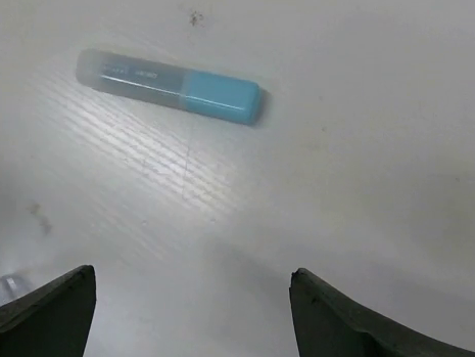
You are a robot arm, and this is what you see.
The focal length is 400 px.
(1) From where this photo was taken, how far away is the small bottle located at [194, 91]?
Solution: From where the picture was taken, the small bottle located at [194, 91] is about 9.3 in away.
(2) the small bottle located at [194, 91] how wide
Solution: In reality, the small bottle located at [194, 91] is 0.9 in wide.
